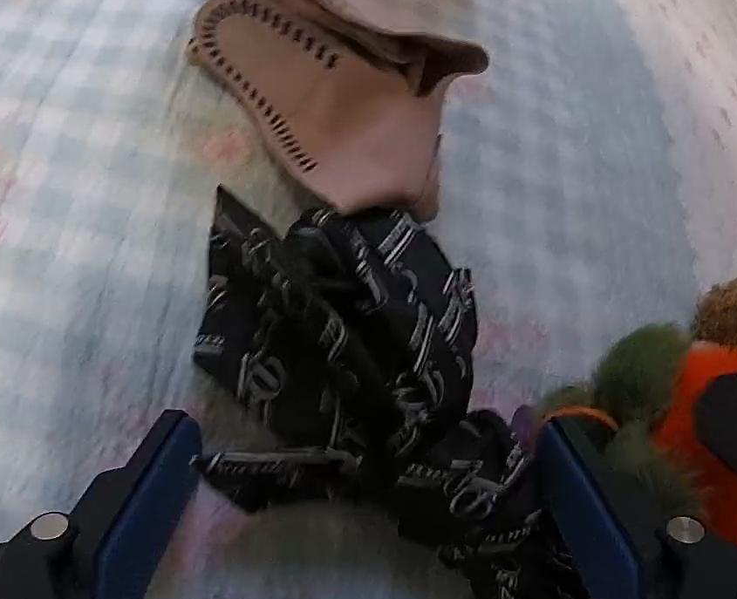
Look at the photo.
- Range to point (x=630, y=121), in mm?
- 198 millimeters
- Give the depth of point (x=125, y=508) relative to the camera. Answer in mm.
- 71 millimeters
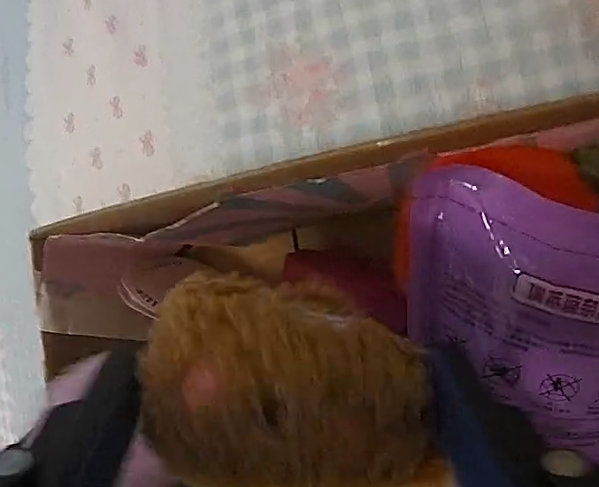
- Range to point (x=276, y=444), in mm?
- 89 millimeters
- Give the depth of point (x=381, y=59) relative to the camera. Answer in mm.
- 262 millimeters
